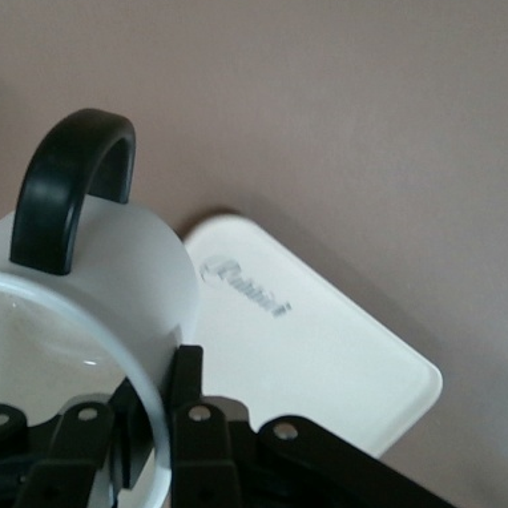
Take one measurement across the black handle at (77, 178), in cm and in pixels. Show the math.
Physical span ≈ 4.6 cm
Endpoints: (52, 272), (96, 111)
Span in the image = sqrt((96 - 52)^2 + (272 - 111)^2) = 167 px
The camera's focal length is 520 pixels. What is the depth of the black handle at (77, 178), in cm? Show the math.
Depth = focal length * physical span / span in the image = 520 * 4.6 / 167 = 14.3 cm
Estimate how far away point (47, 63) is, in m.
0.335
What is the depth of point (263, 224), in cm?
40.5
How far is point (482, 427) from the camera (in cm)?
53.7
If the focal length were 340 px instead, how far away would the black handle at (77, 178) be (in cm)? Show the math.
Depth = focal length * physical span / span in the image = 340 * 4.6 / 167 = 9.4 cm
